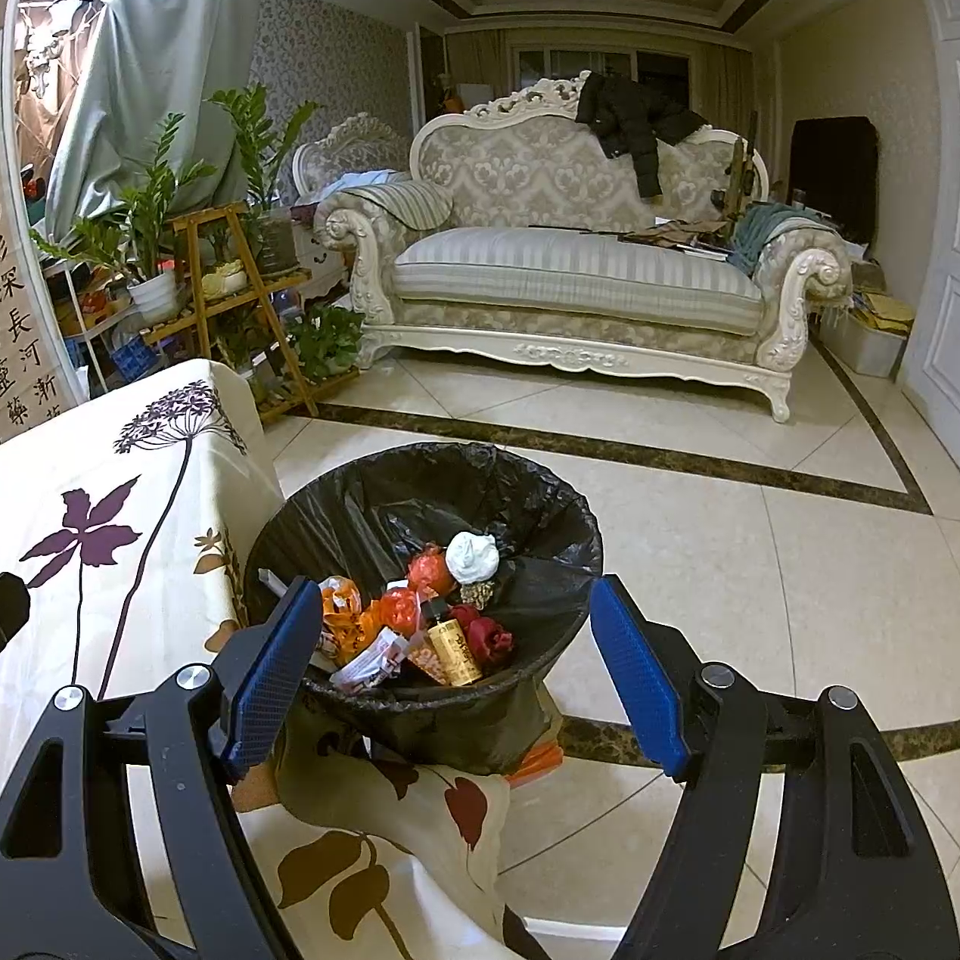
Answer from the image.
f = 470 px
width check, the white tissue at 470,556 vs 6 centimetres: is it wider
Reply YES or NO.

NO.

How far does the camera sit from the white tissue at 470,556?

34.3 centimetres.

